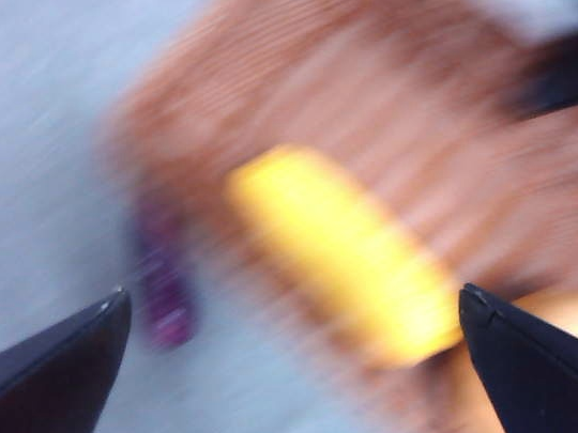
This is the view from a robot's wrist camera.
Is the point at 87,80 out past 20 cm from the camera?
Yes.
